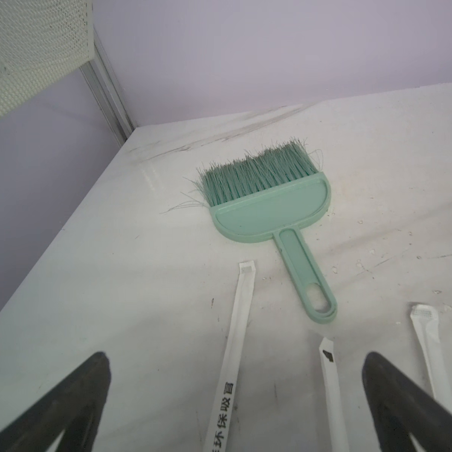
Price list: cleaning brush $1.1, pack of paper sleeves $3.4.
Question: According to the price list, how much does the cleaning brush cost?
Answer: The cleaning brush costs $1.1.

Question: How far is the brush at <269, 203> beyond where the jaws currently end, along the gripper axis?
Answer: That'd be 164 mm.

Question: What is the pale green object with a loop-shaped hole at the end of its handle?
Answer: It is a small hand brush with green bristles.

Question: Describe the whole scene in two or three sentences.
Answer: A pale green hand brush lies on a white, marked surface with a pale purple-grey wall behind it. Three narrow white strips, one printed with black Chinese characters, lie in front of the brush. Two dark gripper fingers show at the bottom corners, and a pale textured panel with a metal post is at the upper left.

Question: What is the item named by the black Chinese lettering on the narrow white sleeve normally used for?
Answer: It is a straw, which is normally used for sipping drinks.

